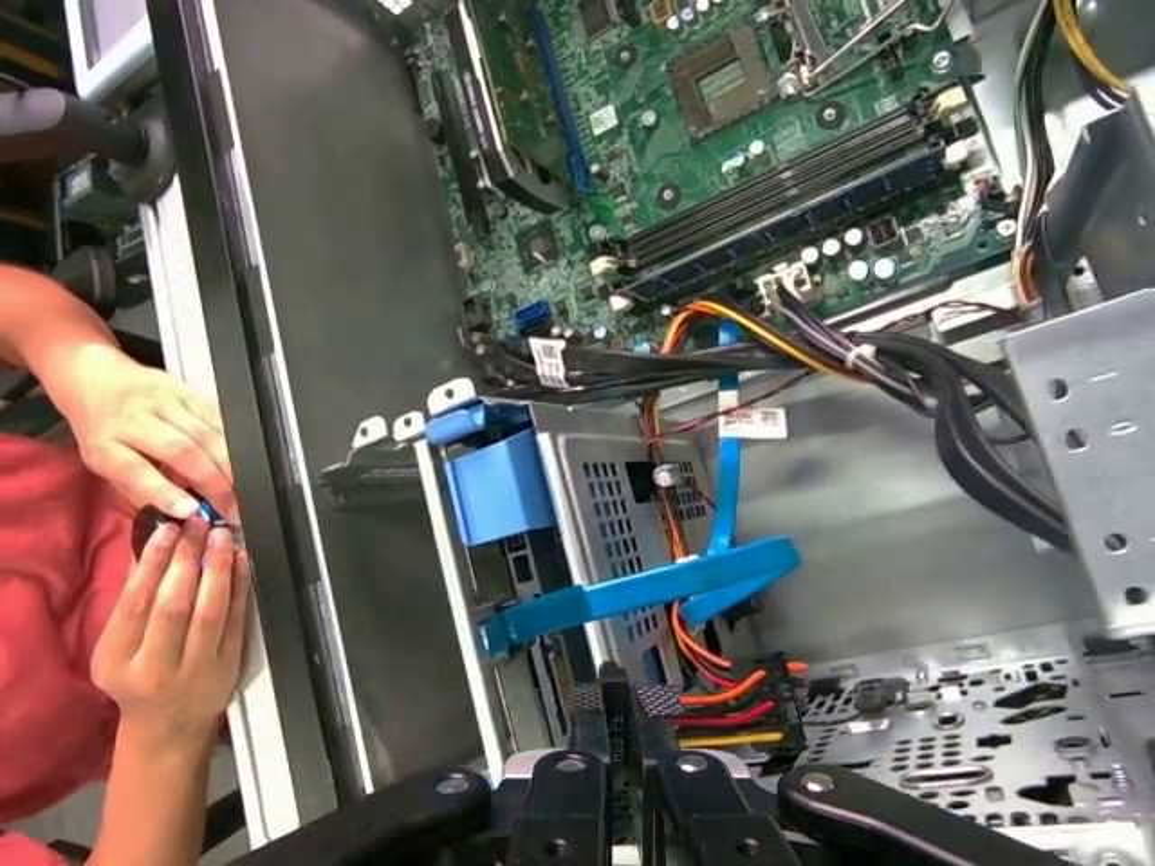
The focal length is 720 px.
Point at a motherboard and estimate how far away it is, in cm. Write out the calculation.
Pixel: (646, 157)
Endpoints: (443, 175), (997, 175)
Size in pixels = 997 - 443 = 554 px
Physical size ≈ 27.1 cm
Depth = focal length · physical size / size in pixels = 720 · 27.1 / 554 = 35.2 cm
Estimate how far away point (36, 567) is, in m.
0.636
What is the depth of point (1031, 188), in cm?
25.9
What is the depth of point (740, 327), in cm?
26.8
